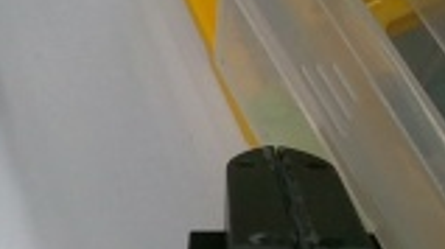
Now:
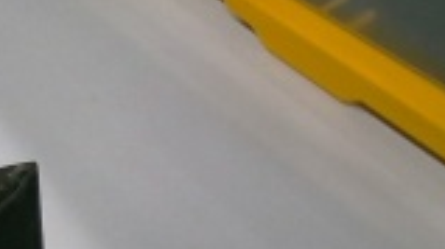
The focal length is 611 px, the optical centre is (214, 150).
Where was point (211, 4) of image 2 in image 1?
out of view
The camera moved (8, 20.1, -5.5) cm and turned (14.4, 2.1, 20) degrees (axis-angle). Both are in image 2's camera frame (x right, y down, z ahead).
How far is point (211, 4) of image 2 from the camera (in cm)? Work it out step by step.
In image 1: out of view, so can't triangulate
Depth ~ 30.2 cm
